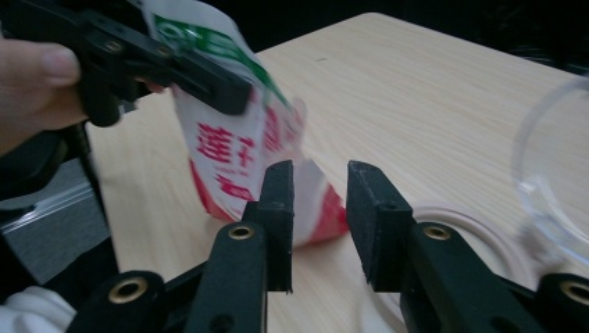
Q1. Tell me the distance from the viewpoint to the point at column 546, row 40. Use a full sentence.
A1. The camera sees the point at column 546, row 40 at a depth of 146.0 cm.

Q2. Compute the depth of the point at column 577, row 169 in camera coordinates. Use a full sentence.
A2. From the viewpoint of this photo, the point at column 577, row 169 is 29.8 cm away.

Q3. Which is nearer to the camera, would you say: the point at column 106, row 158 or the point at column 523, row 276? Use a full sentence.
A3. Checking the point at column 106, row 158 against the point at column 523, row 276, the one with less depth is the point at column 523, row 276.

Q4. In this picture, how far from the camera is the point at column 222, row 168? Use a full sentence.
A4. The image puts the point at column 222, row 168 at a depth of 19.9 cm.

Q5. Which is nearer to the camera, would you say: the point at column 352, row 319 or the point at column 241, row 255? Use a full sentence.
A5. Between the point at column 352, row 319 and the point at column 241, row 255, the one closer to the camera is the point at column 241, row 255.

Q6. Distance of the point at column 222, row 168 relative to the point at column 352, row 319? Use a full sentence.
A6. Measured in 3D, the distance from the point at column 352, row 319 to the point at column 222, row 168 is 14.6 cm.

